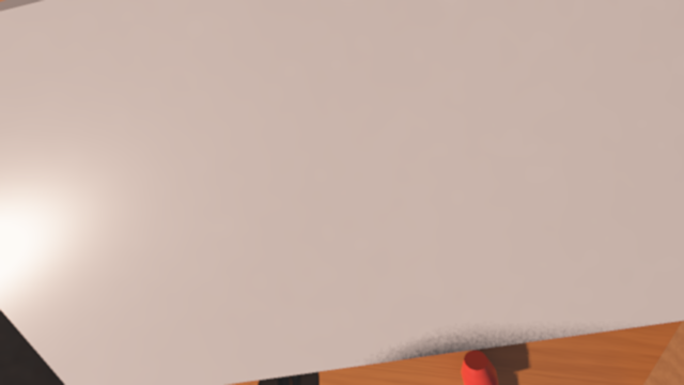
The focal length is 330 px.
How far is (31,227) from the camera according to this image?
1.32 inches

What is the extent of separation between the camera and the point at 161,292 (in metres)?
0.037

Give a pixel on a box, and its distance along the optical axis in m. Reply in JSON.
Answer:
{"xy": [333, 180], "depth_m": 0.032}

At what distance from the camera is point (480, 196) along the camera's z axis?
0.106 ft

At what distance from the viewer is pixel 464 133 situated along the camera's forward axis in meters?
0.030

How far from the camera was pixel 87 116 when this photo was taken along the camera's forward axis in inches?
1.13

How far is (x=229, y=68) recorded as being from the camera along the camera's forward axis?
0.089ft

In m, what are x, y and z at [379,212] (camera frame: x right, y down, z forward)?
(0.004, 0.002, 0.033)

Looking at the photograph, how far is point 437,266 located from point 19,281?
0.153 feet

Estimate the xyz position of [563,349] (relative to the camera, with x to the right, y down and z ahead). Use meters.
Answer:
(0.081, 0.057, 0.119)

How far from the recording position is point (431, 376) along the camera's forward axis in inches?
4.94

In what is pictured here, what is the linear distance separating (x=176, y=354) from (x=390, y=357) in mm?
27

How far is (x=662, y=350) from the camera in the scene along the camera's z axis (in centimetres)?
12.0
